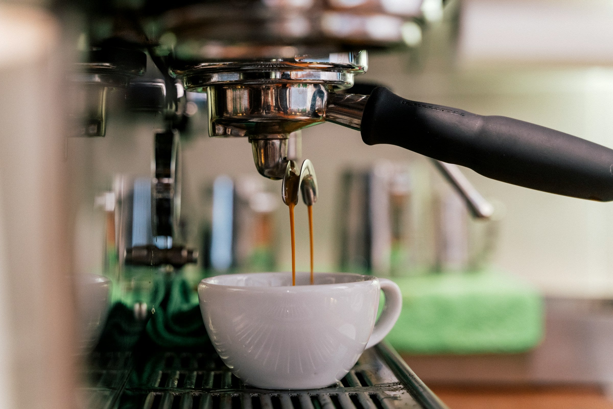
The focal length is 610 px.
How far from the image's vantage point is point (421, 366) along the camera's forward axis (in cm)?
112

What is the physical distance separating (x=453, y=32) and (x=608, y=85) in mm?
501

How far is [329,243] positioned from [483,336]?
468 mm

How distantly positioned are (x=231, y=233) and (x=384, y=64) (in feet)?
1.66

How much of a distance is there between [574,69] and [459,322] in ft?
1.78

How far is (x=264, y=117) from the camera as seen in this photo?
300 mm

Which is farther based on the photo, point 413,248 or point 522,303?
point 413,248

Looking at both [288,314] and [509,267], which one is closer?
[288,314]

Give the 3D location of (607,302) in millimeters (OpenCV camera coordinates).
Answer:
(646, 211, 1301)

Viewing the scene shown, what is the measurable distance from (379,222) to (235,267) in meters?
0.32

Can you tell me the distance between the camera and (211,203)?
1.32 metres

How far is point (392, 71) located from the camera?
4.58 feet

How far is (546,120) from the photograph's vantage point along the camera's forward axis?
1.45 metres

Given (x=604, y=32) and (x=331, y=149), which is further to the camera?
(x=331, y=149)

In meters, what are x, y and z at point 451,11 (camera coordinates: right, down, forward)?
(0.28, -0.37, 1.17)

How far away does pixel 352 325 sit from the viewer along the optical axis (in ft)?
1.02

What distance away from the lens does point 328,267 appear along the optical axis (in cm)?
135

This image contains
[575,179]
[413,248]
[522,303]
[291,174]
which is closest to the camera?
[575,179]

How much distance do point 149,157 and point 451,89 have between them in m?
1.13

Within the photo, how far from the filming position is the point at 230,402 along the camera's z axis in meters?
0.29

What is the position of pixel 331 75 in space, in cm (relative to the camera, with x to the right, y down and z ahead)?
(1, -6, 30)

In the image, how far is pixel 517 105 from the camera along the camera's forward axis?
56.6 inches

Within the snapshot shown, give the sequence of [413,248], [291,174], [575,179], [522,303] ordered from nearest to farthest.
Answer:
[575,179] → [291,174] → [522,303] → [413,248]
